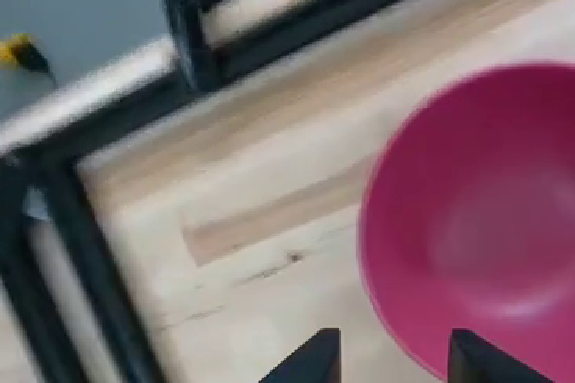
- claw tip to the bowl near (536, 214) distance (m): 0.197
